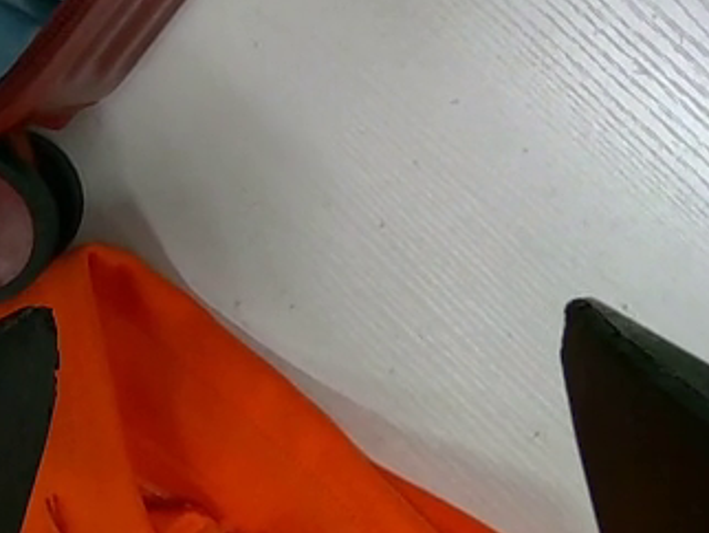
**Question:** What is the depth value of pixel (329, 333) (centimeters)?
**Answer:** I'd estimate 34 centimeters.

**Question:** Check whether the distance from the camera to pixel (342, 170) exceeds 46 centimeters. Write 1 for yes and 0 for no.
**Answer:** 0

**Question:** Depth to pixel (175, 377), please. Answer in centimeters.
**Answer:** Depth: 33 centimeters.

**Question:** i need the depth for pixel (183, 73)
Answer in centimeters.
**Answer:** Its depth is about 32 centimeters.

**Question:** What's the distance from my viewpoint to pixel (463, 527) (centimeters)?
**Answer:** It's about 34 centimeters away.

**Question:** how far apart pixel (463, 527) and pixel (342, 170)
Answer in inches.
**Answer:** 6 inches

